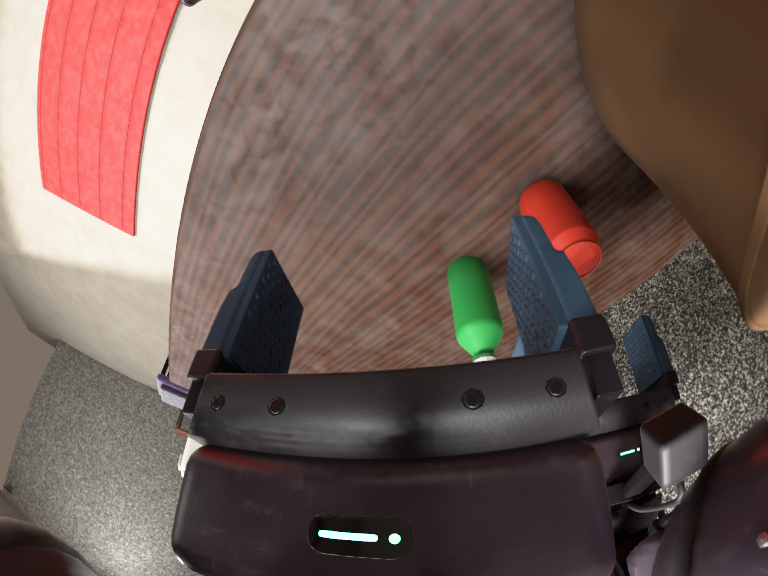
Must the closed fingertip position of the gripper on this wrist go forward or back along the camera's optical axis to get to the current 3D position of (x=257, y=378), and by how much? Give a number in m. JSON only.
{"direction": "back", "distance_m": 0.058}

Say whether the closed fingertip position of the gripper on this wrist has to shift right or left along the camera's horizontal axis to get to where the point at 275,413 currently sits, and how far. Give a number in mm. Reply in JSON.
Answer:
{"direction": "left", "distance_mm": 29}

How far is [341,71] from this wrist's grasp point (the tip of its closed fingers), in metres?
0.23

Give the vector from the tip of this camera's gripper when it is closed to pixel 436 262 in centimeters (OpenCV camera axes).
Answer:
(6.5, -2.5, 28.6)

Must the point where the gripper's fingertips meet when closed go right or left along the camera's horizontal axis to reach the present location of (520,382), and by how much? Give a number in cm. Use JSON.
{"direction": "right", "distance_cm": 2.4}

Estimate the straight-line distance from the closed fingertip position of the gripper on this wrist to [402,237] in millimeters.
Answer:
263

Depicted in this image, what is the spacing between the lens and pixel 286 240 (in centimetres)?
39.5

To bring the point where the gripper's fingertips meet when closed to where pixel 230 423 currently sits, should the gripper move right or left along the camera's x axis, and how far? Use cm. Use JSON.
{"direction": "left", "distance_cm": 4.1}

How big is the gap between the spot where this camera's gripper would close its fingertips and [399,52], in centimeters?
22.5

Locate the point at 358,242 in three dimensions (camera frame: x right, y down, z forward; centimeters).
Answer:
(-3.2, -5.7, 39.6)

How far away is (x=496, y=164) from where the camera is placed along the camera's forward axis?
1.014ft

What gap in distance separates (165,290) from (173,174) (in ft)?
3.25

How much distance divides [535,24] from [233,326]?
12.92 inches

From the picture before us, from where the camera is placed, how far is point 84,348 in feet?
9.17

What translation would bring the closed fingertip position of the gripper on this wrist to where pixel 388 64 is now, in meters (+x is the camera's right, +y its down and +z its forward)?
(0.000, -0.194, 0.108)

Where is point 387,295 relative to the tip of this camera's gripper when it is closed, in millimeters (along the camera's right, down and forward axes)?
(1, 20, 336)

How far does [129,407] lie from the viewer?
301.5cm

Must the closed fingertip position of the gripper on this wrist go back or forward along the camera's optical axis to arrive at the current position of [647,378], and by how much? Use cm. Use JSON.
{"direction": "forward", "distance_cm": 4.6}

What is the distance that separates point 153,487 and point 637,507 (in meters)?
4.56

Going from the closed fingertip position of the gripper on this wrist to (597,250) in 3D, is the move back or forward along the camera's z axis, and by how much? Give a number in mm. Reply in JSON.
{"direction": "forward", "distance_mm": 116}
